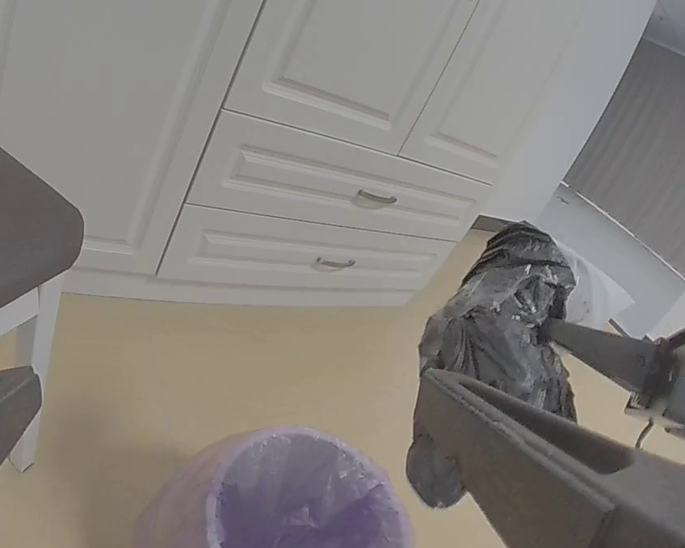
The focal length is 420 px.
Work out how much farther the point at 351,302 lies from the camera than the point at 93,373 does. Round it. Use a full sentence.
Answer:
Measured from the camera, the point at 351,302 sits behind the point at 93,373 by 53 cm.
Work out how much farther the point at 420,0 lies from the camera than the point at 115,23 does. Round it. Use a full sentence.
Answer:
Measured from the camera, the point at 420,0 sits behind the point at 115,23 by 21 cm.
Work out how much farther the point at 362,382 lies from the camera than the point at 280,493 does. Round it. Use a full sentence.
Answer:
Measured from the camera, the point at 362,382 sits behind the point at 280,493 by 51 cm.
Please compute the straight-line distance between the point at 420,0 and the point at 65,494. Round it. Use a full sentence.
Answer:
The point at 65,494 lies at a distance from the point at 420,0 of about 93 cm.
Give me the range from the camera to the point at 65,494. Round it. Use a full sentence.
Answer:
The camera is separated from the point at 65,494 by 47 cm.
